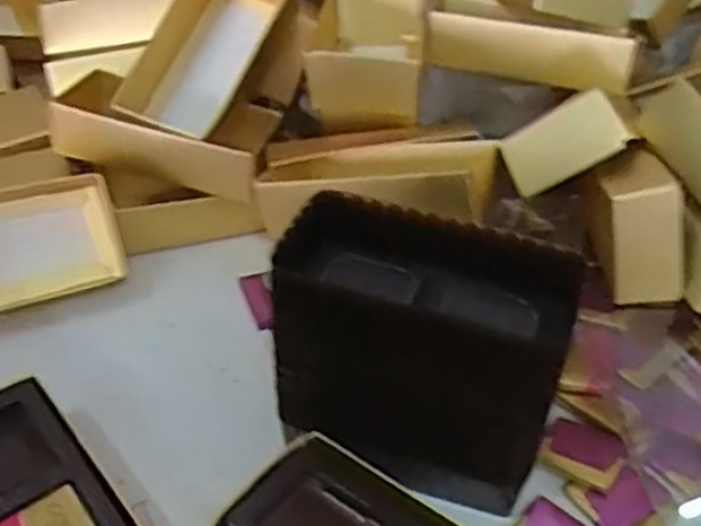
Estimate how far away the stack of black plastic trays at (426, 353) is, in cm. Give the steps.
Endpoints: (269, 275), (566, 360)
True size ≈ 13.0 cm
Size in the image = √((566 − 269)² + (360 − 275)²) = 309 px
Focal length ≈ 830 px
Depth = focal length × true size / size in the image = 830 × 13.0 / 309 = 34.9 cm
